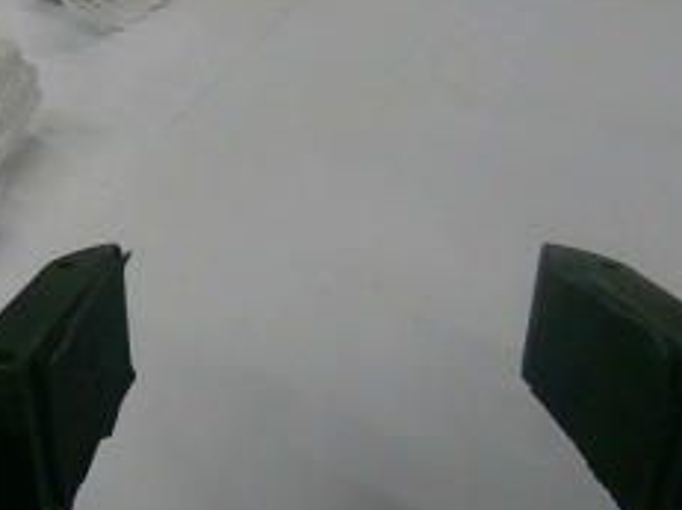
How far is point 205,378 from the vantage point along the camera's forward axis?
153 mm

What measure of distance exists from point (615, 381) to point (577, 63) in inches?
7.22

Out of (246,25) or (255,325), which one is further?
(246,25)

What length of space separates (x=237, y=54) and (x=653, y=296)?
0.699 feet

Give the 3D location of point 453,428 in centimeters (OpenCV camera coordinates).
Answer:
(2.4, 3.8, 14.1)

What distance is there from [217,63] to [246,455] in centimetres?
17.4

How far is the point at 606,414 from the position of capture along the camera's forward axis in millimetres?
85

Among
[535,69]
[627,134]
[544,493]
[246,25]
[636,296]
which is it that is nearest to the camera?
[636,296]

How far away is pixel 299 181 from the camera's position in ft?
0.66

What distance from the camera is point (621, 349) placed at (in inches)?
3.25

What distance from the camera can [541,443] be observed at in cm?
13.7

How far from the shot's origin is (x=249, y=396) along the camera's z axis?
149 millimetres

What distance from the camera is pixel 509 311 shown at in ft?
0.53

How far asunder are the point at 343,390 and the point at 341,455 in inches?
0.64

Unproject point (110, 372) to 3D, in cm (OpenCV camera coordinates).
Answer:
(-3.3, 1.7, 8.9)

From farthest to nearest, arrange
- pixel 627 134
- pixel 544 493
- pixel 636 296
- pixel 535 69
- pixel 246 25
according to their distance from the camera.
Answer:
pixel 246 25, pixel 535 69, pixel 627 134, pixel 544 493, pixel 636 296

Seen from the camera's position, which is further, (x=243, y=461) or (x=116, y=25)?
(x=116, y=25)

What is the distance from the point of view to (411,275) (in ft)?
0.56

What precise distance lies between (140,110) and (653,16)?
0.652ft

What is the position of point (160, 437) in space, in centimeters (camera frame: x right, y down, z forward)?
(-4.1, 4.2, 14.2)

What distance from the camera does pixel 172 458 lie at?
0.14 m

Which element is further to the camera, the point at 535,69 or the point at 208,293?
the point at 535,69

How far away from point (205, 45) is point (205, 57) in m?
0.01
